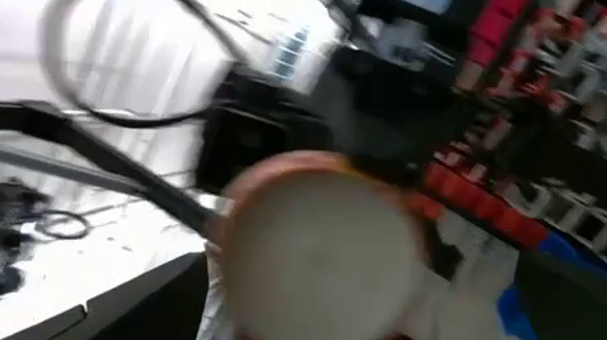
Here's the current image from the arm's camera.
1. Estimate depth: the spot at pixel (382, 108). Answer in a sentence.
The estimated depth of the spot at pixel (382, 108) from the camera is 18.0cm.
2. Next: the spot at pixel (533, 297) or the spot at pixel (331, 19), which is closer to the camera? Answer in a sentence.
Of the spot at pixel (533, 297) and the spot at pixel (331, 19), the shallower in depth is the spot at pixel (533, 297).
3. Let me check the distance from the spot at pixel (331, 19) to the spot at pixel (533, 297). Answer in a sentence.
The Euclidean distance from the spot at pixel (331, 19) to the spot at pixel (533, 297) measures 355.5cm.
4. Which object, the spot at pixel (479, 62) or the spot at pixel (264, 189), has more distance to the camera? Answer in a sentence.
Of the spot at pixel (479, 62) and the spot at pixel (264, 189), the camera is farther from the spot at pixel (479, 62).
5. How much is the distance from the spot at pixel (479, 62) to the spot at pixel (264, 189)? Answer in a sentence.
distance from the spot at pixel (479, 62) to the spot at pixel (264, 189) is roughly 215.5cm
